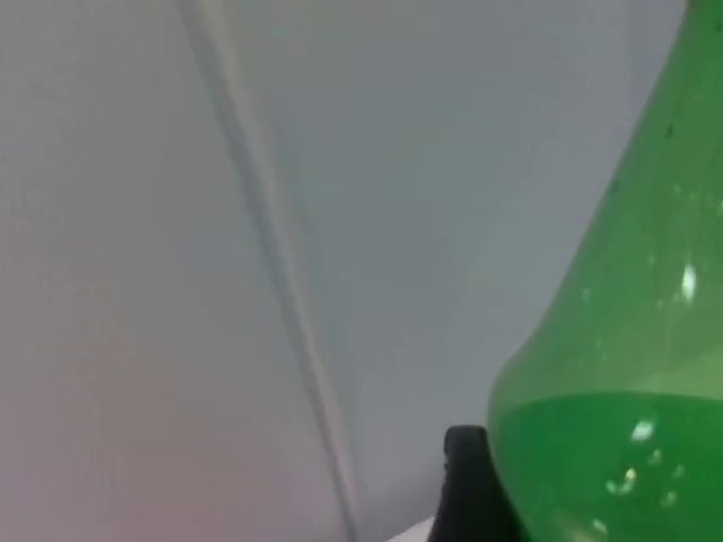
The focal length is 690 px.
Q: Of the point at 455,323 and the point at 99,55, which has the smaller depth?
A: The point at 99,55.
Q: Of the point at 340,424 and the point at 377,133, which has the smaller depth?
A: The point at 377,133.
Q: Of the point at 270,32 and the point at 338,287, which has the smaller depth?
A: The point at 270,32.
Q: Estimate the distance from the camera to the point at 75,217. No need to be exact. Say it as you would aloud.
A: Forty-three centimetres.
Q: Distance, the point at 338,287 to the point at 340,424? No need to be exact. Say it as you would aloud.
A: Thirteen centimetres.
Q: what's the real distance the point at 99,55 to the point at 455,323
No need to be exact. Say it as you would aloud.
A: Thirty-five centimetres.
